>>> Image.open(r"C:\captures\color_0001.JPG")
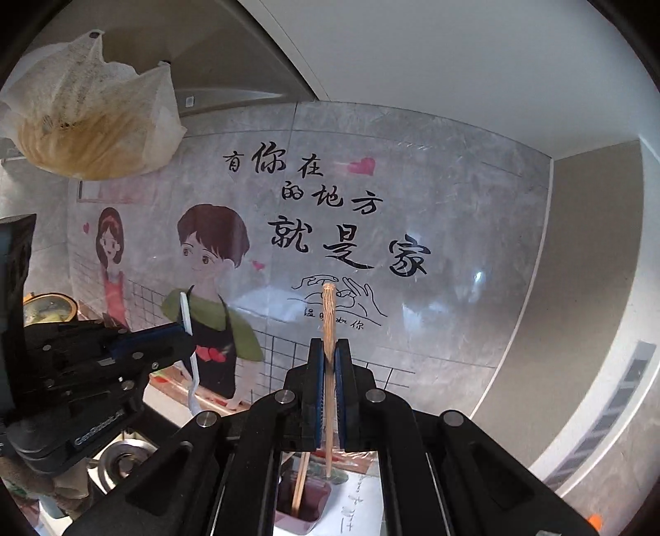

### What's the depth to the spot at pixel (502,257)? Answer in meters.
around 0.298 m

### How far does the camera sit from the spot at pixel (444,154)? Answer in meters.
around 0.285 m

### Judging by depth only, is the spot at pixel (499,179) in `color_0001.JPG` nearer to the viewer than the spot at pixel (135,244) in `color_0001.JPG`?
yes

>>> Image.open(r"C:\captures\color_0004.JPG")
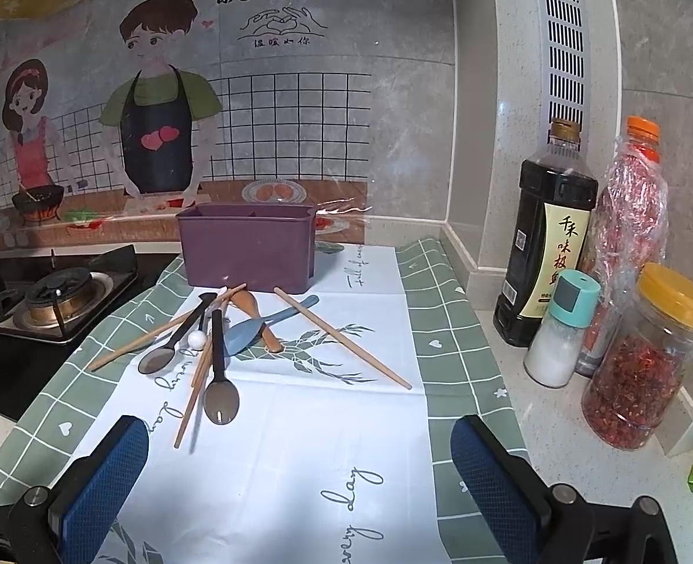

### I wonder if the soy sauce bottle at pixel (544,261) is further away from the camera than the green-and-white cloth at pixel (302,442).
yes

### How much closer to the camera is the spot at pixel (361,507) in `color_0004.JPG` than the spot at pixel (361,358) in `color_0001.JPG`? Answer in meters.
0.174 m

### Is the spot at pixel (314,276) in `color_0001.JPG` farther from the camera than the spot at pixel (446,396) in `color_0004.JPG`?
yes

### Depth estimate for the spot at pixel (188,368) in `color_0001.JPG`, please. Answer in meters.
around 0.506 m

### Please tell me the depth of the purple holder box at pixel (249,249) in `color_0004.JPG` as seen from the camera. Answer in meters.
around 0.456 m

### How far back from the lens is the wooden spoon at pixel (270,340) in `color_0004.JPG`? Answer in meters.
around 0.380 m

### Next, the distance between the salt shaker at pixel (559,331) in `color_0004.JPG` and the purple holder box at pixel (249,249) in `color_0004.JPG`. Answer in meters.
around 0.380 m

